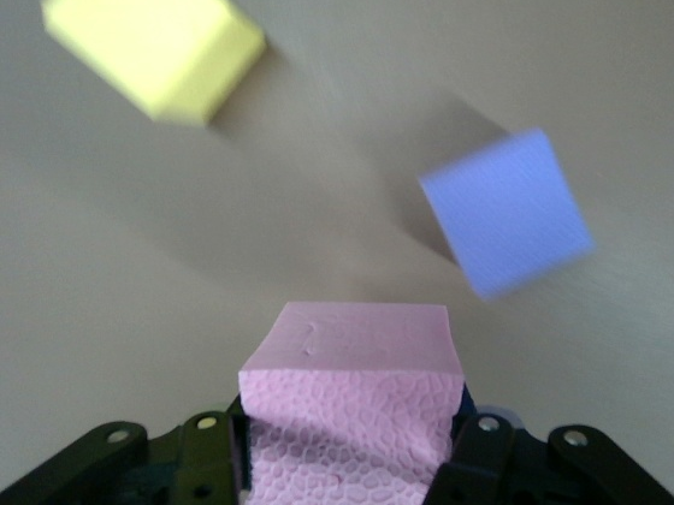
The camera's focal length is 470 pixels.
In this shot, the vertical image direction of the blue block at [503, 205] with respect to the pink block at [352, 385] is up.
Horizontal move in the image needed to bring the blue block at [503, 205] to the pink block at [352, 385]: left.
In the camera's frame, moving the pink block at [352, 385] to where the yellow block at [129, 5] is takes 10.3 cm left, 14.3 cm up and 6.6 cm forward.
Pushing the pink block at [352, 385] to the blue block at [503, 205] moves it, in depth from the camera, farther
